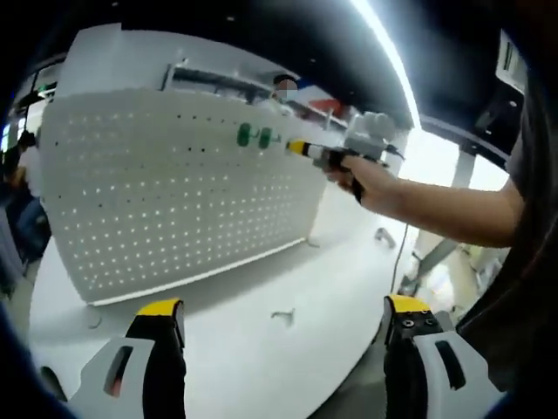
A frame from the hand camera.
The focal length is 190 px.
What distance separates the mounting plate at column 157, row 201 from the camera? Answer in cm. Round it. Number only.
25
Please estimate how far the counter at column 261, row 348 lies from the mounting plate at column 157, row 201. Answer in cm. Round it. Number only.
31
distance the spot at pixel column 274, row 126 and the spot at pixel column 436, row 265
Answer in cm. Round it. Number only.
97
